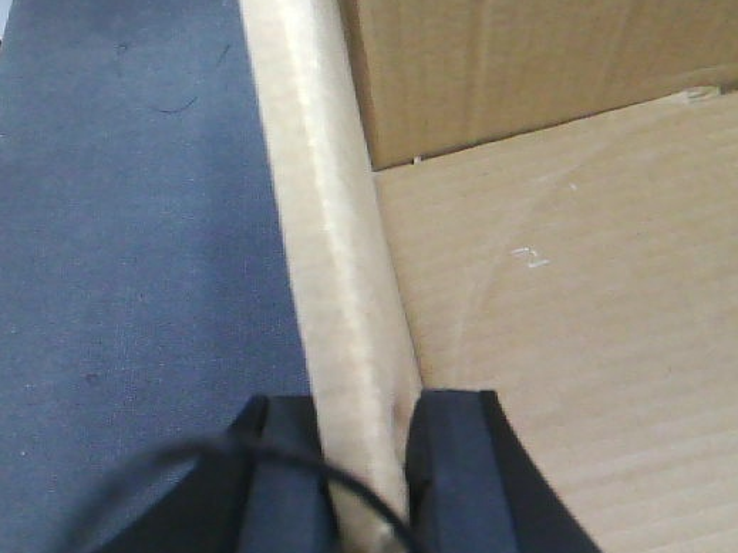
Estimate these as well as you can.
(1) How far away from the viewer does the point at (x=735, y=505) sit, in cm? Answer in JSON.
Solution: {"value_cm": 26.5}
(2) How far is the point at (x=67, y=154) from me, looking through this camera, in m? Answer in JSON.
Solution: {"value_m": 0.622}
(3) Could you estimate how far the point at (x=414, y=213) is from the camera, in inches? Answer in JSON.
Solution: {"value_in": 12.8}
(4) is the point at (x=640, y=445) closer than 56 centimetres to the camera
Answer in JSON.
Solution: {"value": true}
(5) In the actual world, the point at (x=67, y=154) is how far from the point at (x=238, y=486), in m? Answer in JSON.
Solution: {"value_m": 0.611}
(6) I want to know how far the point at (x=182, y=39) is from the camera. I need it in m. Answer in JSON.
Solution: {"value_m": 0.688}
